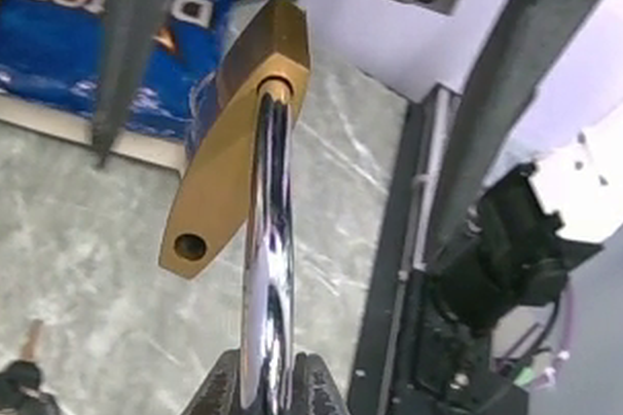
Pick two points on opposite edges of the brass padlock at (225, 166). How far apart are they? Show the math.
Real size ≈ 6.9 cm
Opposite edges: (180, 274), (295, 5)
Apparent size = sqrt((295 - 180)^2 + (274 - 5)^2) = 293 px
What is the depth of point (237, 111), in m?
0.164
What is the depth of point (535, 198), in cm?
56.8
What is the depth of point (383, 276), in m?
0.667
